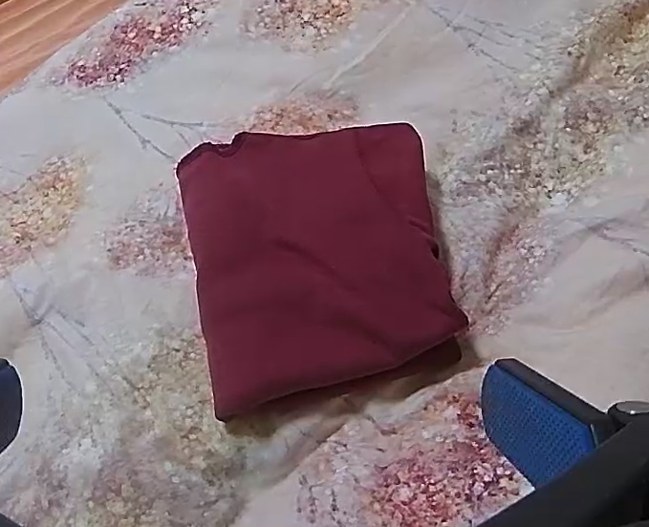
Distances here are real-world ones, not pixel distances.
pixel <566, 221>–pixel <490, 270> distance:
3 inches
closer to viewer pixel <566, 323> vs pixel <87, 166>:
Pixel <566, 323>
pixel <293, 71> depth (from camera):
31 inches
